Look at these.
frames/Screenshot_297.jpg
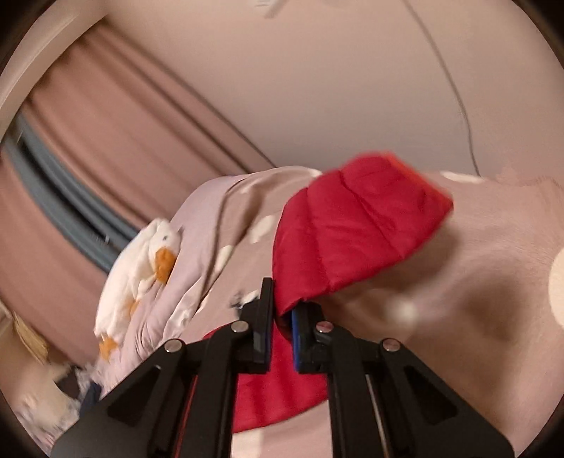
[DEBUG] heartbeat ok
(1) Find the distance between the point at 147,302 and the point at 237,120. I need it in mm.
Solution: 1100 mm
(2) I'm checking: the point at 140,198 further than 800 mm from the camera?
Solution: yes
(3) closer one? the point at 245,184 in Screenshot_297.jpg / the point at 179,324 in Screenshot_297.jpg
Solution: the point at 179,324 in Screenshot_297.jpg
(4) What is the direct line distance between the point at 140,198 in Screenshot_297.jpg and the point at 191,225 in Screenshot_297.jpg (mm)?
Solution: 668 mm
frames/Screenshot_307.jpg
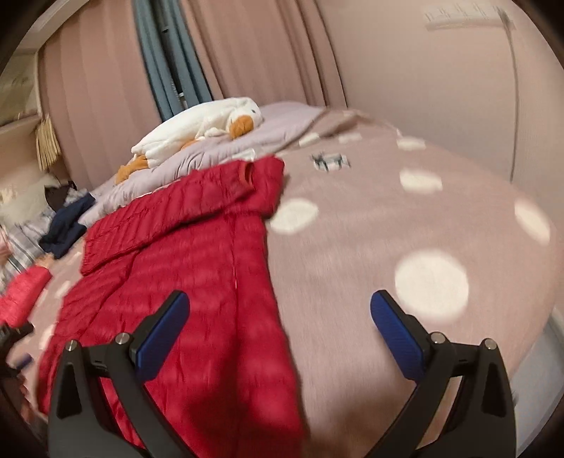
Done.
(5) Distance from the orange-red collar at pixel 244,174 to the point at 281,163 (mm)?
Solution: 85 mm
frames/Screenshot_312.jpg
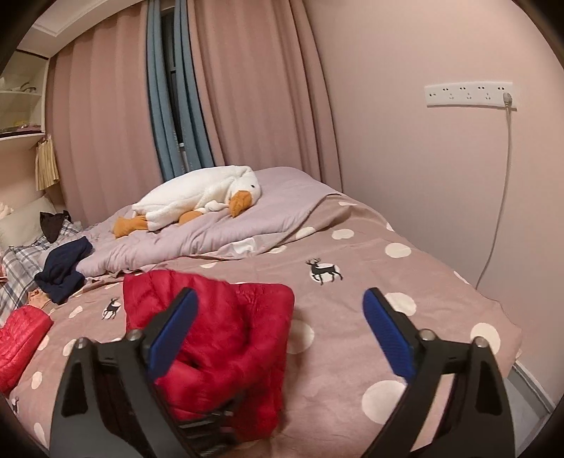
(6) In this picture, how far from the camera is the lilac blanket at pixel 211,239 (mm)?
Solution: 673 mm
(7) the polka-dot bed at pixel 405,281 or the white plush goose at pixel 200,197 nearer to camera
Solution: the polka-dot bed
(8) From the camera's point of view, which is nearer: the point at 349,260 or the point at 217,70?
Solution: the point at 349,260
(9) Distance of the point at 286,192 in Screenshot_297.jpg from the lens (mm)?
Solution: 478 mm
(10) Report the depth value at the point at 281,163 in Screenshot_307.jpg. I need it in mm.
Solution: 388 mm
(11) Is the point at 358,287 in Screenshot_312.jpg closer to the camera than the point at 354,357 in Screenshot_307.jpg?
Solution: no
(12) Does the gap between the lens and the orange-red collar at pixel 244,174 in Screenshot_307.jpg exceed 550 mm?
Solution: no
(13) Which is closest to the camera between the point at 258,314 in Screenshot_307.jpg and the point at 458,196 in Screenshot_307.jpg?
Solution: the point at 258,314 in Screenshot_307.jpg
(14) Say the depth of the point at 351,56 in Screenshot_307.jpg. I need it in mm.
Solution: 1008 mm
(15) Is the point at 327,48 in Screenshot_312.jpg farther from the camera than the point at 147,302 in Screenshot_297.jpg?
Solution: yes
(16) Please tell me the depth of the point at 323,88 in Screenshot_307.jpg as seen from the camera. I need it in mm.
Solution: 1293 mm
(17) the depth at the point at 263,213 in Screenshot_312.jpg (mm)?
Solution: 790 mm
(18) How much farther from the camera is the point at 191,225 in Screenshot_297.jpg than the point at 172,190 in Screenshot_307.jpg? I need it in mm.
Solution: 458 mm
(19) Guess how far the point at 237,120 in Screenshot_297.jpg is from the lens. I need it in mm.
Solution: 1182 mm
